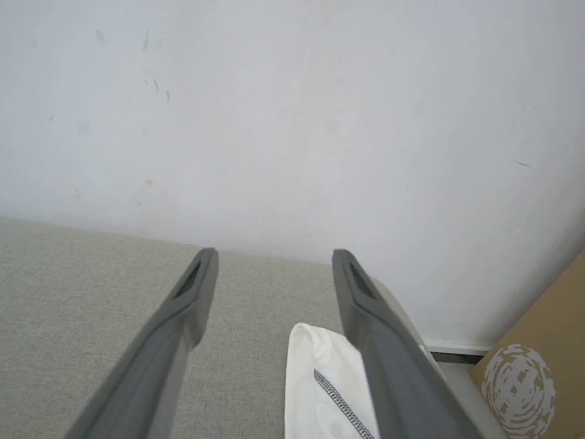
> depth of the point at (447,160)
around 0.559 m
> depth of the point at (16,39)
around 0.381 m
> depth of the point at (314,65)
around 0.451 m
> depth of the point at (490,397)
around 0.755 m
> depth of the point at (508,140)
around 0.550 m
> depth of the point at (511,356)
around 0.733 m
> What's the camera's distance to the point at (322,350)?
around 0.296 m
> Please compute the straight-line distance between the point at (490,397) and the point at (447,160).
around 0.621 m
